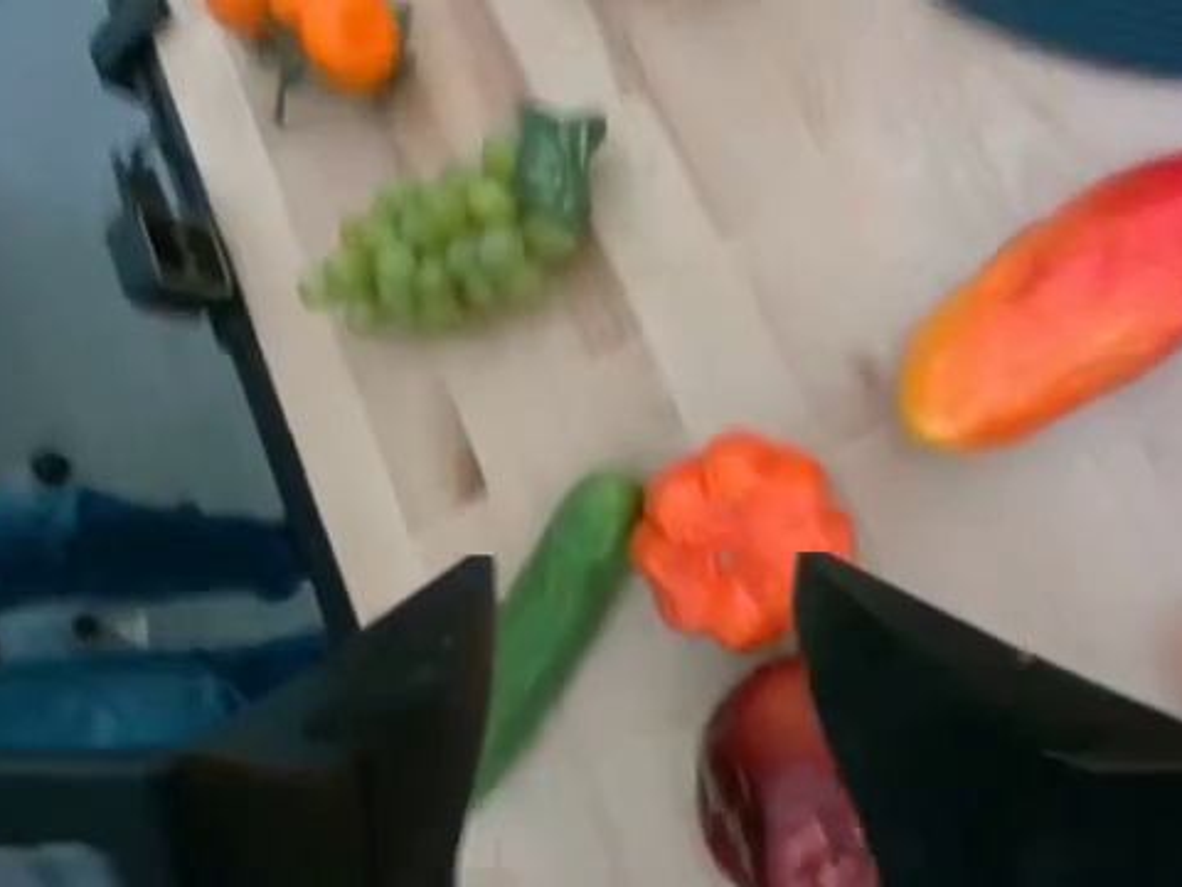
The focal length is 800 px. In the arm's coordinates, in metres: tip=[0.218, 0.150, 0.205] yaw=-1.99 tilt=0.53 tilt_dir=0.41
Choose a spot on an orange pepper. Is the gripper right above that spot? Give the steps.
Orange pepper: at (742, 508)
Going straight down, the gripper lands at: (800, 501)
Error right in the picture ≈ -0.018 m
Error up in the picture ≈ -0.002 m
Picture right, in the arm's axes = (cos(yaw), sin(yaw)) = (cos(-1.99), sin(-1.99)) = (-0.407, -0.913)
Picture up, in the arm's axes = (-sin(yaw), cos(yaw)) = (0.913, -0.407)
Move = error right · picture right + error up · picture up = -0.018 · (-0.407, -0.913) + (-0.002) · (0.913, -0.407) = (0.005, 0.017) m
Goal = tip + move = (0.218, 0.150) + (0.005, 0.017) = (0.223, 0.167) m
Distance to move = √(0.005² + 0.017²) = 0.018 m
Lined up (within 0.02 m)? 0.018 < 0.02, so yes
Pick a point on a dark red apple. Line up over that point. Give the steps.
Dark red apple: at (779, 821)
Going straight down, the gripper lands at: (800, 501)
Error right in the picture ≈ 0.000 m
Error up in the picture ≈ -0.089 m
Picture right, in the arm's axes = (cos(yaw), sin(yaw)) = (cos(-1.99), sin(-1.99)) = (-0.407, -0.913)
Picture up, in the arm's axes = (-sin(yaw), cos(yaw)) = (0.913, -0.407)
Move = error right · picture right + error up · picture up = 0.000 · (-0.407, -0.913) + (-0.089) · (0.913, -0.407) = (-0.081, 0.036) m
Goal = tip + move = (0.218, 0.150) + (-0.081, 0.036) = (0.137, 0.186) m
Distance to move = √((-0.081)² + 0.036²) = 0.089 m
Lined up before moving (within 0.02 m)? 0.089 ≥ 0.02, so no
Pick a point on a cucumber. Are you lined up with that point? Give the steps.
Cucumber: at (567, 587)
Going straight down, the gripper lands at: (800, 501)
Error right in the picture ≈ -0.089 m
Error up in the picture ≈ -0.037 m
Picture right, in the arm's axes = (cos(yaw), sin(yaw)) = (cos(-1.99), sin(-1.99)) = (-0.407, -0.913)
Picture up, in the arm's axes = (-sin(yaw), cos(yaw)) = (0.913, -0.407)
Move = error right · picture right + error up · picture up = -0.089 · (-0.407, -0.913) + (-0.037) · (0.913, -0.407) = (0.002, 0.096) m
Goal = tip + move = (0.218, 0.150) + (0.002, 0.096) = (0.220, 0.246) m
Distance to move = √(0.002² + 0.096²) = 0.096 m
Lined up (within 0.02 m)? 0.096 ≥ 0.02, so no
